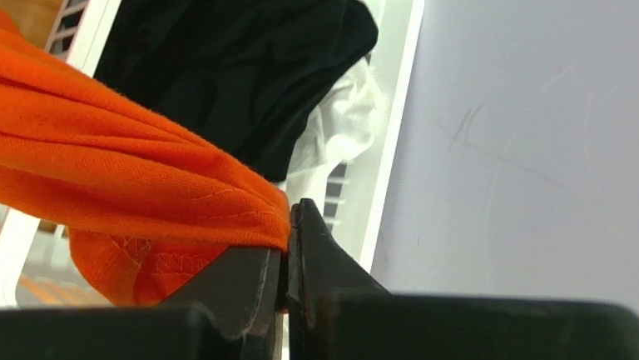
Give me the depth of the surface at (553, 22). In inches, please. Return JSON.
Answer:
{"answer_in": 17.9}
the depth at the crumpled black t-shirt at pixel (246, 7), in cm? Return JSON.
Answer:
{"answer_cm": 34.4}
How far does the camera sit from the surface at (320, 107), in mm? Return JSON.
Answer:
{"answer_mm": 473}
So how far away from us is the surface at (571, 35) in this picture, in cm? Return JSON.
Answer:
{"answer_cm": 44.3}
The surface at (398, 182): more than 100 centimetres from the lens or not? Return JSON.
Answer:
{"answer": false}
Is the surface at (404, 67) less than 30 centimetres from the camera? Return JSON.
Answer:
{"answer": false}
